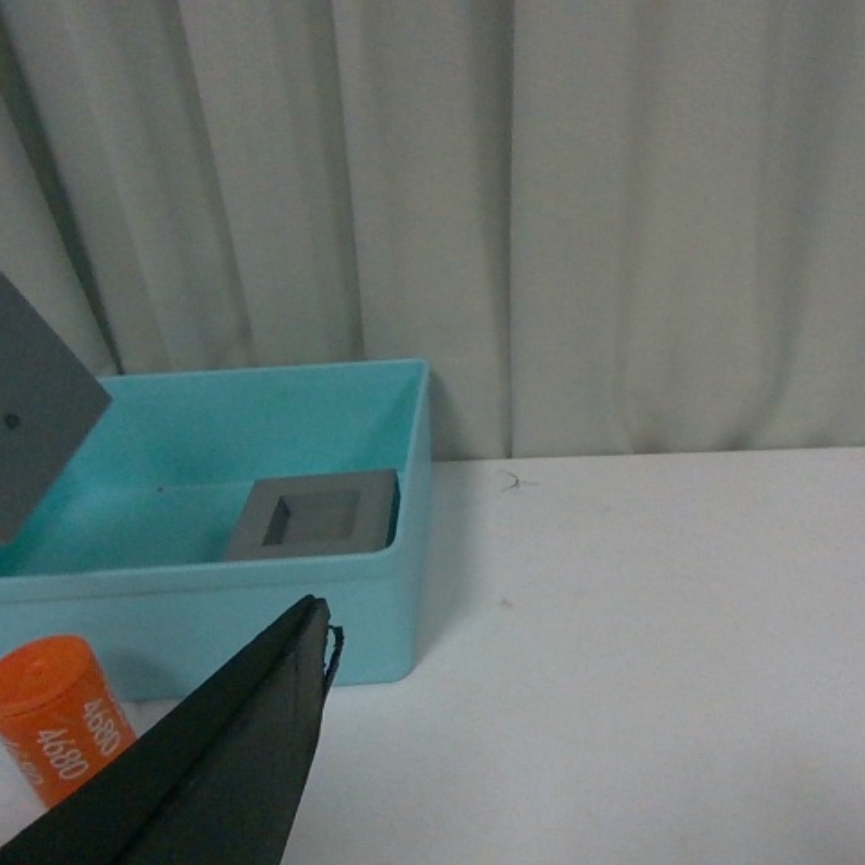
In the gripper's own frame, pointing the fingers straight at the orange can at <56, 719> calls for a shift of 219 millimetres left and 194 millimetres down.
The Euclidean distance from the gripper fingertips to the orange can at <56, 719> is 322 millimetres.
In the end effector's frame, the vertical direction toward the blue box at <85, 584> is down.
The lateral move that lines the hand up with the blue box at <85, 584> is 227 millimetres left.
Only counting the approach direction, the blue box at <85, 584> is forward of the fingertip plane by 189 millimetres.
